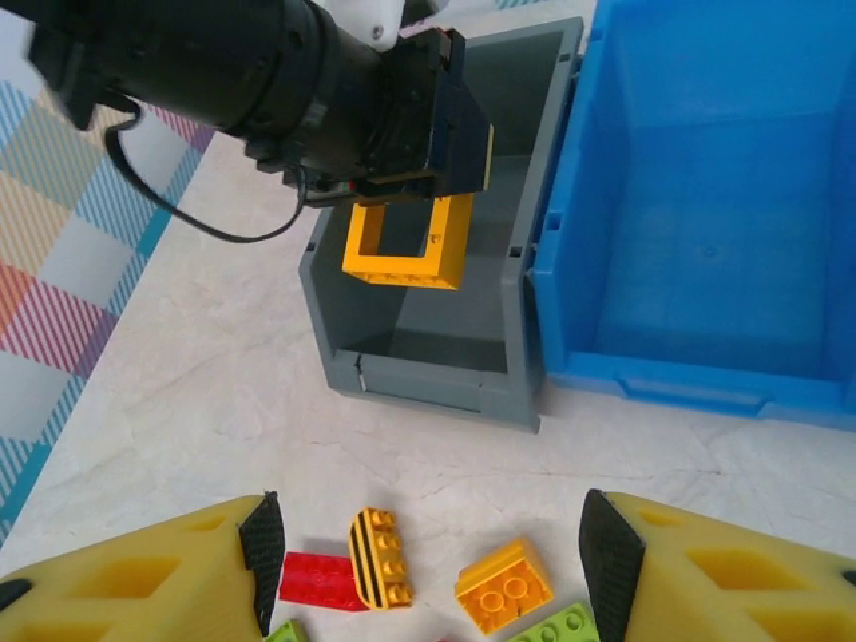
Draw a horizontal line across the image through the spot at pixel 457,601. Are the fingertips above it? yes
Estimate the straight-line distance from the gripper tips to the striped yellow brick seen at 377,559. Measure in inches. 10.3 in
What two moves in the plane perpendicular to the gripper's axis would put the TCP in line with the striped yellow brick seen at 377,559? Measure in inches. 1.2 in left, 8.1 in down
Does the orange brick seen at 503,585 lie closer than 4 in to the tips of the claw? no
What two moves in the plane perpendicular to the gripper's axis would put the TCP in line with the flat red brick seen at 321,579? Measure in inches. 2.7 in left, 9.4 in down
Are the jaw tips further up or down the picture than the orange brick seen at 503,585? up
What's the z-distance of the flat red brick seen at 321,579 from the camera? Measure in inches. 13.9 in
